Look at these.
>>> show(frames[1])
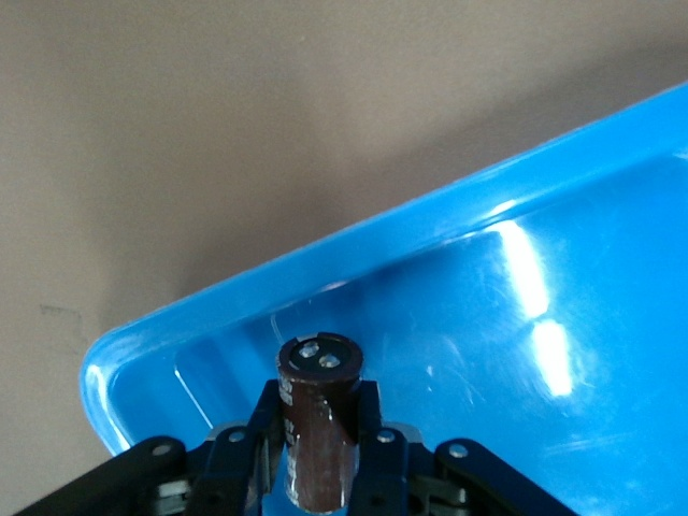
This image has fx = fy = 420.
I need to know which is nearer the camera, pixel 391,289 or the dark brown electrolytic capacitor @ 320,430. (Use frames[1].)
dark brown electrolytic capacitor @ 320,430

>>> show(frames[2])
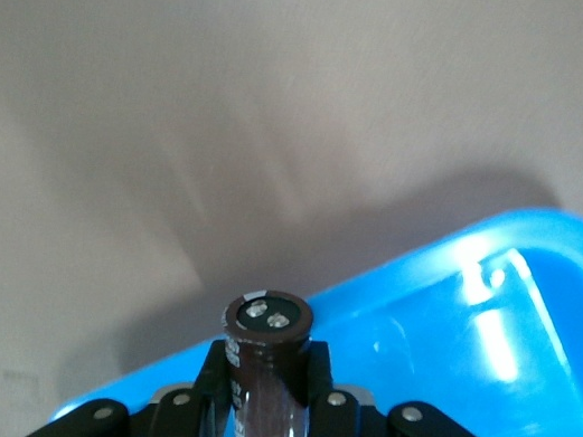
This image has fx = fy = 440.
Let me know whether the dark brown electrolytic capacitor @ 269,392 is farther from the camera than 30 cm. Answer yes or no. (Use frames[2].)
No

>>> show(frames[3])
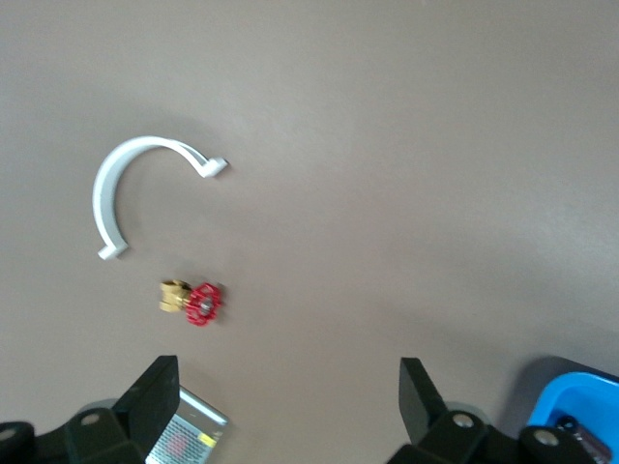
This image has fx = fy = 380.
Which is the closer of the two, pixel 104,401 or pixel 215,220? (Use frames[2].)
pixel 104,401

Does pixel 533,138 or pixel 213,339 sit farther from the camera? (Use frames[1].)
pixel 213,339

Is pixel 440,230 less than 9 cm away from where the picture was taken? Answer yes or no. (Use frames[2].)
No

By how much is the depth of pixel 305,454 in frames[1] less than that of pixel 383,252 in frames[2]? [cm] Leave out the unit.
5.5

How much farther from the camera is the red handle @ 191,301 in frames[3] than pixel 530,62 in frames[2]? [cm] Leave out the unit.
26.7

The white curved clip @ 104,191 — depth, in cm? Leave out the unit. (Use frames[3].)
46.3

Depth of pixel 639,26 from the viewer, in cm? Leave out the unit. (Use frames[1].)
12.4

